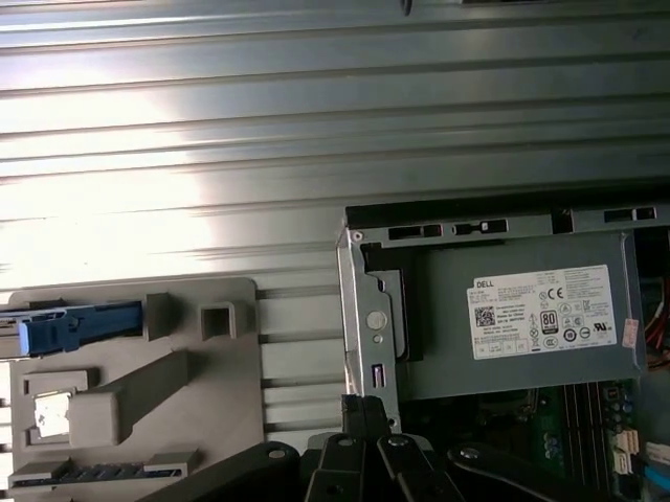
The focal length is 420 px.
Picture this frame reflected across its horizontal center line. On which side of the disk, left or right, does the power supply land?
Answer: Right.
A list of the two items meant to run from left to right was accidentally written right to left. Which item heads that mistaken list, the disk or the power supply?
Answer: The power supply.
